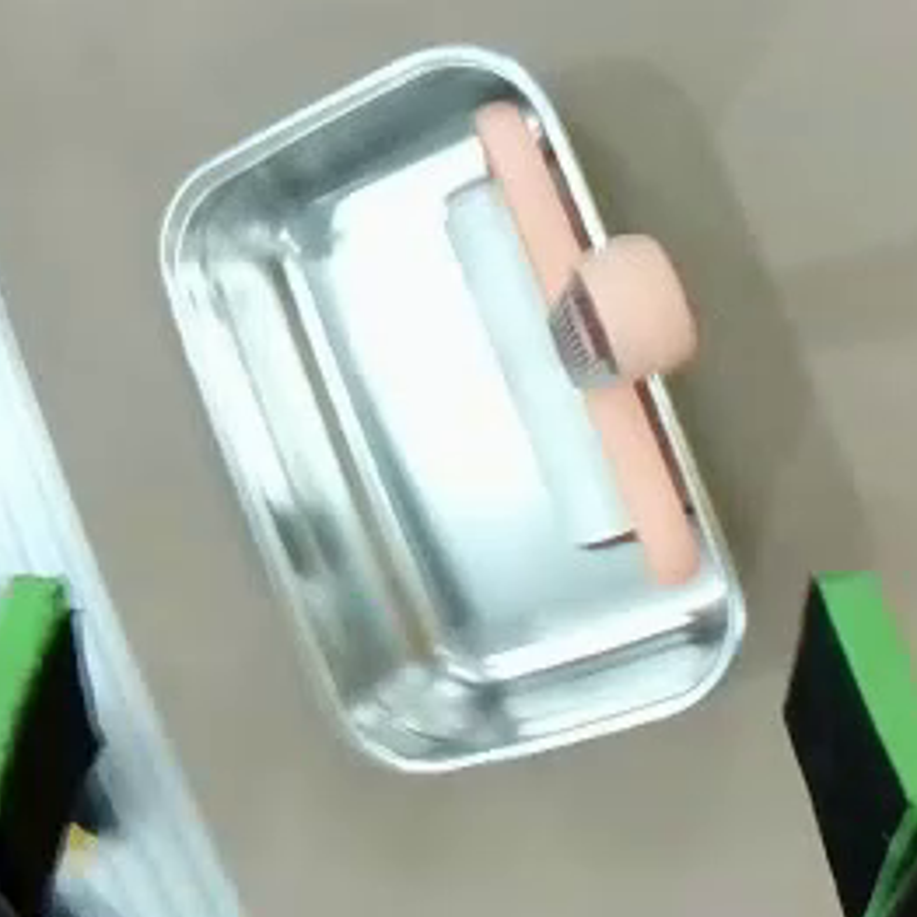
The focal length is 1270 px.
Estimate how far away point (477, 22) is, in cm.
38.8
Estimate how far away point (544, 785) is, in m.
0.392
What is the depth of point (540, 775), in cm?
39.3
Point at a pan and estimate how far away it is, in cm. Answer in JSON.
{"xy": [236, 211], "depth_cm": 38.2}
